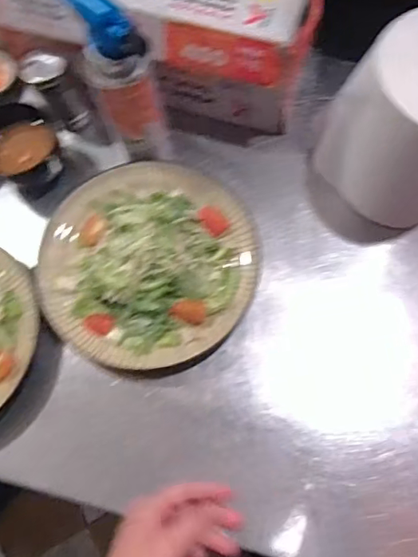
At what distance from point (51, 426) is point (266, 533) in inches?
9.92

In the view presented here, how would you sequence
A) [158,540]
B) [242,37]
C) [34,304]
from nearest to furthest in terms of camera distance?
[158,540], [242,37], [34,304]

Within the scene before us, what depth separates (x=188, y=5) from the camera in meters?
0.533

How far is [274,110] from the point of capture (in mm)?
609

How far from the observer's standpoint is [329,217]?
621mm

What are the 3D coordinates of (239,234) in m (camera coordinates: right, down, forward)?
(0.037, -0.052, 0.585)

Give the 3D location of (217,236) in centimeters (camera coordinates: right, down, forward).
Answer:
(1.1, -4.9, 58.8)

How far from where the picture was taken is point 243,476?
538mm

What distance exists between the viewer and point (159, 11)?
531 millimetres

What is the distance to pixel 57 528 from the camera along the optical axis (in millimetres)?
1257

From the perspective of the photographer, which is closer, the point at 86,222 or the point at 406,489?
the point at 406,489

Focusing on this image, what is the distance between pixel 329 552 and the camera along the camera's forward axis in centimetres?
50.3

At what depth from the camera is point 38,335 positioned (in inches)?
22.61

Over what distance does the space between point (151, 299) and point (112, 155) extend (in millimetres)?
220

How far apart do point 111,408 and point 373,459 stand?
289 mm

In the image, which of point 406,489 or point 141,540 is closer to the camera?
point 141,540

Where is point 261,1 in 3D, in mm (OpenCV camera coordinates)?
(57, -296, 535)

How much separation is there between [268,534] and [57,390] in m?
0.270

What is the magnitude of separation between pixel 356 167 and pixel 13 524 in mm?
1176

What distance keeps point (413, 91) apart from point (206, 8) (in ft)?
0.784

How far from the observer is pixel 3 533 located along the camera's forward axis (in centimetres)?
125.6

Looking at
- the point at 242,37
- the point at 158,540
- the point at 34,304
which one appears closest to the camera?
the point at 158,540

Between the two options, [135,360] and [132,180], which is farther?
[132,180]
